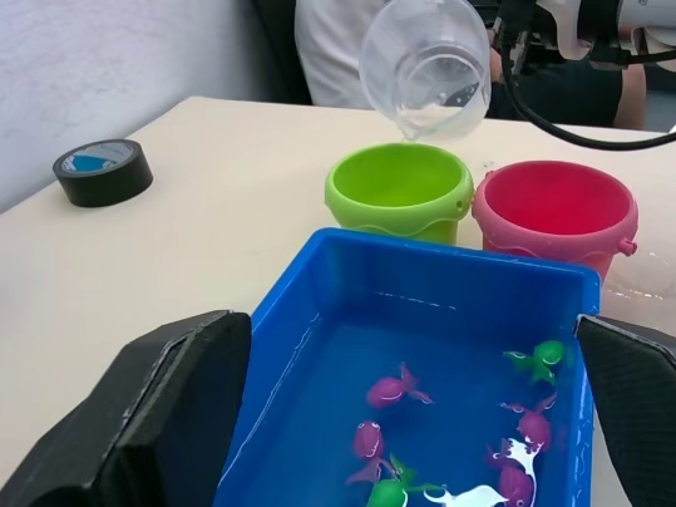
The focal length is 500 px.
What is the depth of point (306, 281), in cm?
34.4
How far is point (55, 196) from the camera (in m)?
0.636
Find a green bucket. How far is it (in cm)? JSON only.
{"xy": [401, 191], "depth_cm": 45.6}
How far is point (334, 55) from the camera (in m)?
0.958
